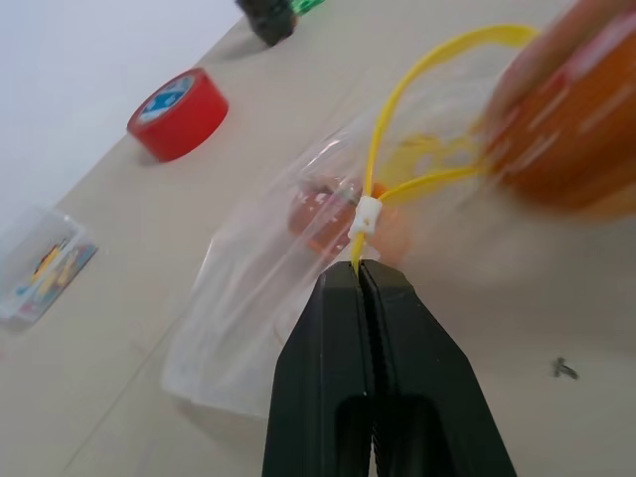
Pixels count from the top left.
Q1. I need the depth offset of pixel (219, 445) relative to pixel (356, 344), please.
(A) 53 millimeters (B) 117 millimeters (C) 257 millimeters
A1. (B)

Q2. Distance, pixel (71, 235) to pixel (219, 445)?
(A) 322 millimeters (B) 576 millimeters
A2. (A)

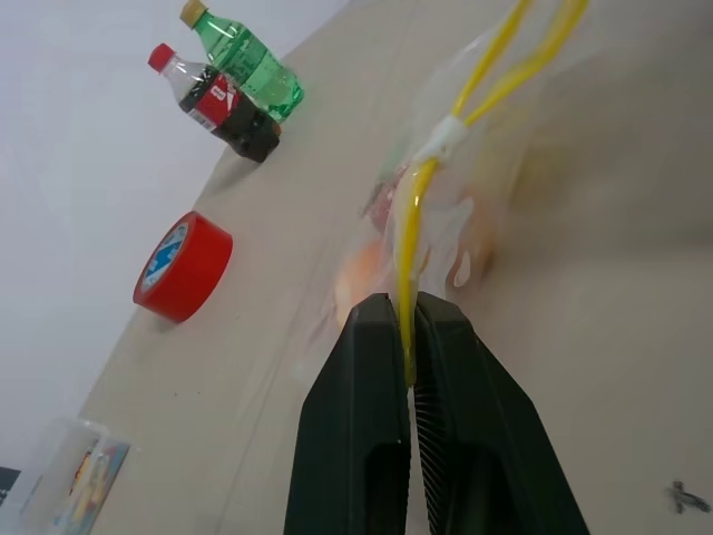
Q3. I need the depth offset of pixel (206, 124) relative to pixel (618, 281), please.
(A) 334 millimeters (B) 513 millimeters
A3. (A)

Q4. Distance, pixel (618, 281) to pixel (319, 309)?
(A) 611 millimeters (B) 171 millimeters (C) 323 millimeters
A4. (B)

